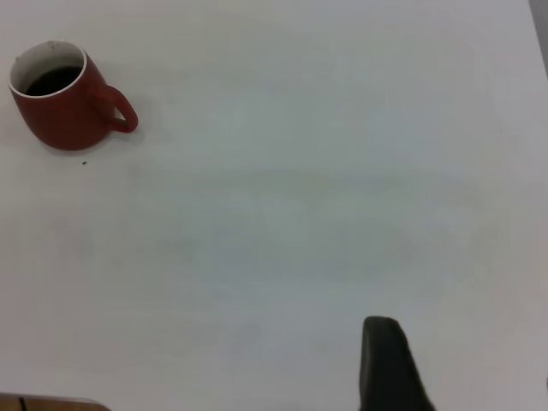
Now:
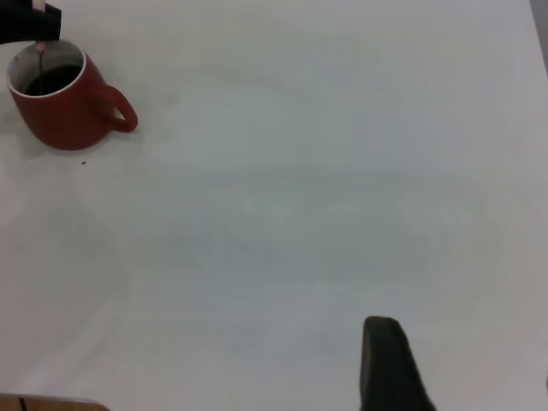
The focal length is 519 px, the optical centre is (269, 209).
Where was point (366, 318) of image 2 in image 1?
[366, 319]
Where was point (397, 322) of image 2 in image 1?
[397, 322]
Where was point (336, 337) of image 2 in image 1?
[335, 337]
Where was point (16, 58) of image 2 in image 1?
[17, 59]
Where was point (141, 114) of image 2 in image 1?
[141, 114]
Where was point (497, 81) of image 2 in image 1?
[497, 81]
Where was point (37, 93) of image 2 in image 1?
[37, 94]
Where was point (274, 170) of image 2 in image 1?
[274, 171]
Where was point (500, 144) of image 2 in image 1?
[500, 144]
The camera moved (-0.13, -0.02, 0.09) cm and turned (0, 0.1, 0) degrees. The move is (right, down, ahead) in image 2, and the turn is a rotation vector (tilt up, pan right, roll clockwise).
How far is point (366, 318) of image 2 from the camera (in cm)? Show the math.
In image 1: (366, 319)
Lens distortion: small
Corrected for the turn = (366, 319) rotated by (0, -0.1, 0) degrees = (365, 319)
Parallax in x = 365 - 366 = -1 px, too small to triangulate
Depth by eye ≈ 48.2 cm
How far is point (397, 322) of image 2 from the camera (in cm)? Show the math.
In image 1: (397, 322)
Lens distortion: small
Corrected for the turn = (397, 322) rotated by (0, -0.1, 0) degrees = (396, 322)
Parallax in x = 396 - 397 = -1 px, too small to triangulate
Depth by eye ≈ 48.1 cm
